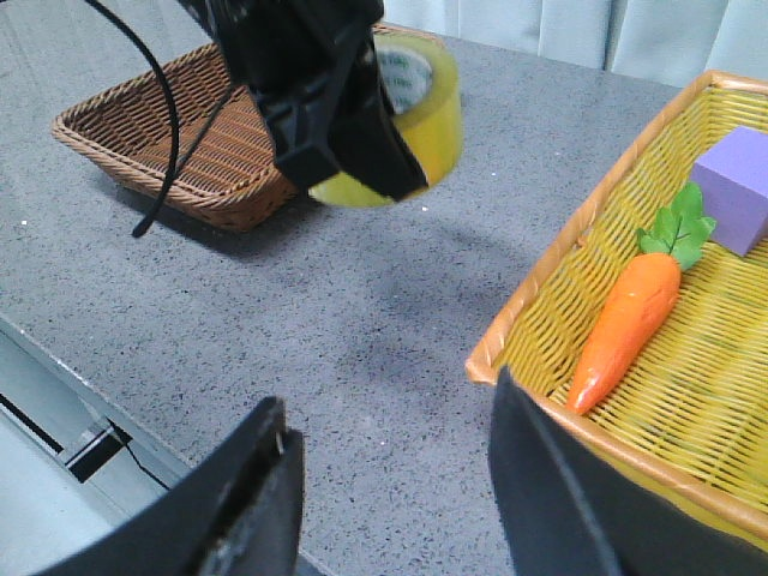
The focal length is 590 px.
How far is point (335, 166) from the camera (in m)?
0.242
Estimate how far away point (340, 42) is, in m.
0.257
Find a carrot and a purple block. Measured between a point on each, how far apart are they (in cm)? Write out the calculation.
Carrot: pixel (624, 317), depth ~ 37.5 cm
Purple block: pixel (732, 185), depth ~ 41.6 cm
Gap in the image plane ~ 12.8 cm
Depth gap = 41.6 - 37.5 = 4.1 cm
Distance = sqrt(gap in the image plane**2 + depth gap**2) = sqrt(12.8**2 + 4.1**2) = 13.4 cm
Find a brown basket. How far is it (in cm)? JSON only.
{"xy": [187, 137], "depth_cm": 62.4}
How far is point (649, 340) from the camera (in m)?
0.396
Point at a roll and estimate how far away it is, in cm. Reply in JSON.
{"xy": [402, 114], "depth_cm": 32.1}
